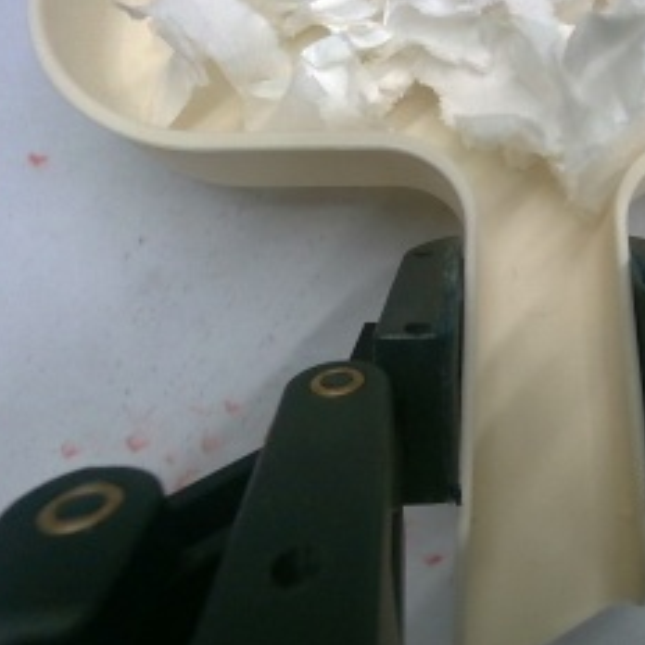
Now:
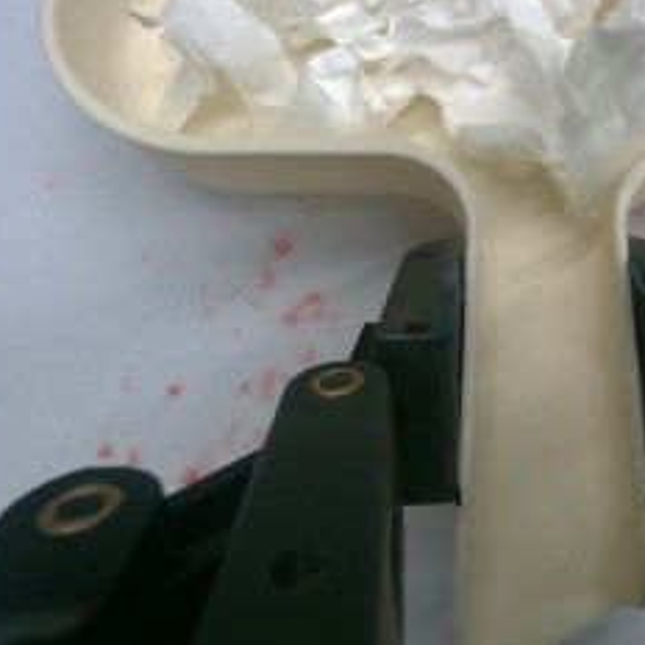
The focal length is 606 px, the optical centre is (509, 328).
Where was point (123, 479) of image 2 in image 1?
on the gripper
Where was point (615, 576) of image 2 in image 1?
moved
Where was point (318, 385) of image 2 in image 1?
on the gripper
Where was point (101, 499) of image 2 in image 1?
on the gripper
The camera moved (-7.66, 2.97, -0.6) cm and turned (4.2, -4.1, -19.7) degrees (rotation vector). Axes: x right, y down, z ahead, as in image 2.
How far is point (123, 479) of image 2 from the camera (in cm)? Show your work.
Match in image 1: it moves with the camera, so can't triangulate
Estimated depth ≈ 5.6 cm
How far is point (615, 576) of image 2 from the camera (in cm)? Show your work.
Match in image 1: it moved, so can't triangulate
Estimated depth ≈ 8.6 cm
